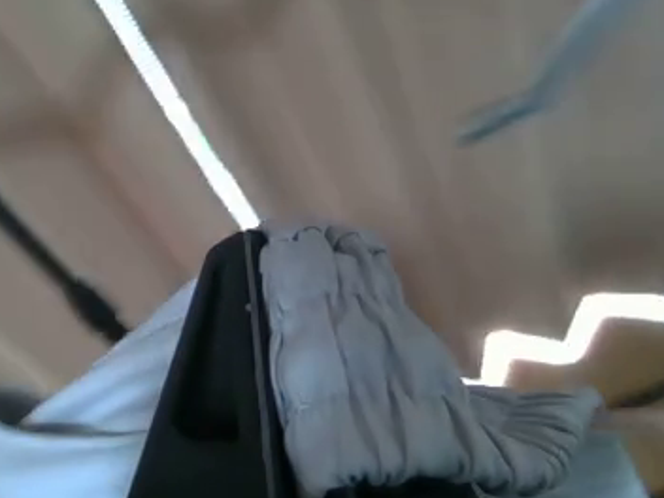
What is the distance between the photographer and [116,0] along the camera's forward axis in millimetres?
637

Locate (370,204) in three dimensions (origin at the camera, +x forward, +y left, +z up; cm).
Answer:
(95.9, -5.4, 6.5)

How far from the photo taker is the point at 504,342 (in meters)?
1.326

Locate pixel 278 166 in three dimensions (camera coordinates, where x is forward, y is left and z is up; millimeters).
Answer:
(868, 77, 113)

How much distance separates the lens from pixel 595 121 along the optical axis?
0.987 meters

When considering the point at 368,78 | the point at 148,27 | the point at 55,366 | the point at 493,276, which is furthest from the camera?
the point at 493,276

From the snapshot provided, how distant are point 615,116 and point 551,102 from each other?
11.9 cm

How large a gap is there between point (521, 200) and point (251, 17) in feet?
1.739

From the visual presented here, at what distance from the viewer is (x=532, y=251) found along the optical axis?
1.121 meters

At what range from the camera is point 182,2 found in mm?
674

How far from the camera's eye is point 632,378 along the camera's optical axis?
4.102 feet

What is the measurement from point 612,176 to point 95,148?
2.617 ft

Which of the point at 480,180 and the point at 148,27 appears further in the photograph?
the point at 480,180

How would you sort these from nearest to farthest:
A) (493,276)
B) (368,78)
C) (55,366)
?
(368,78) < (55,366) < (493,276)

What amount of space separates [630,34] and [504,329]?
597 mm

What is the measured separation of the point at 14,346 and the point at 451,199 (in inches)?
28.61

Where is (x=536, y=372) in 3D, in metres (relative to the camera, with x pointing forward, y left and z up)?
(1.318, -0.402, -0.251)

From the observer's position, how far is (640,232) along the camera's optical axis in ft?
3.873

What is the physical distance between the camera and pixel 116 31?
655 millimetres

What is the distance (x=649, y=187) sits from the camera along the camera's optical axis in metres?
1.106

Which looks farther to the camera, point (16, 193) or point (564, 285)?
point (564, 285)

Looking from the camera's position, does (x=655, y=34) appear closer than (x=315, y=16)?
No

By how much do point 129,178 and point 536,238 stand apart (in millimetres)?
672
